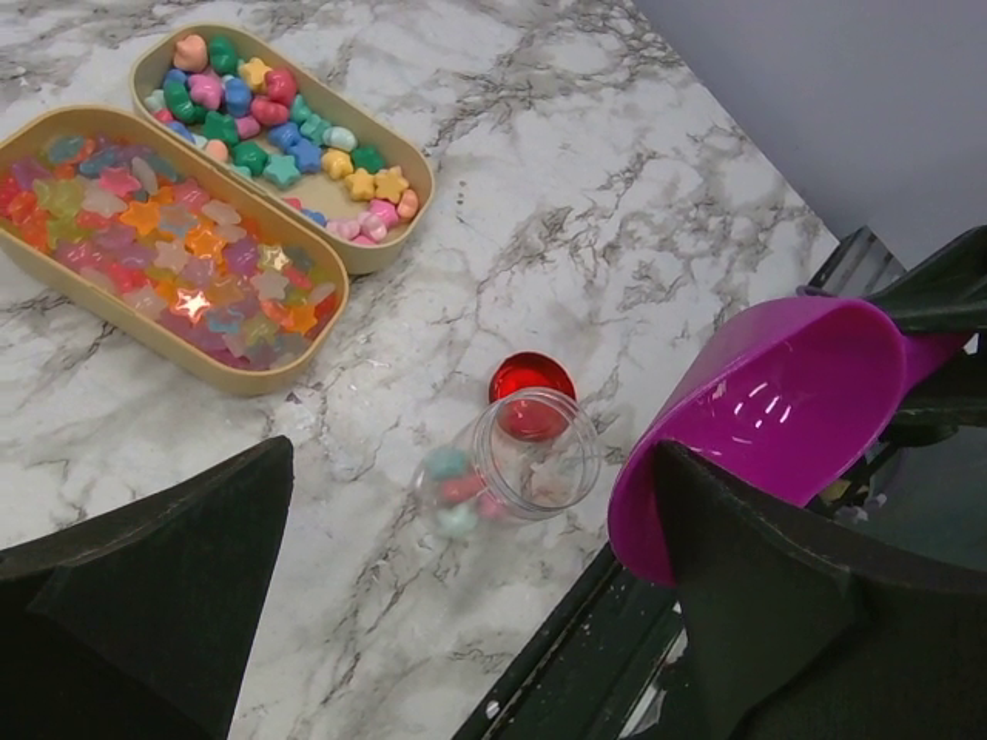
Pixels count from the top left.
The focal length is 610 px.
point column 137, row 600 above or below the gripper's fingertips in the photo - Below.
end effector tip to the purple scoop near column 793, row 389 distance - 112 millimetres.
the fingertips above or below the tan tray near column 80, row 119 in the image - Below.
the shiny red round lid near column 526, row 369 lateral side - Right.
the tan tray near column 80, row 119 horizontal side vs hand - Left.
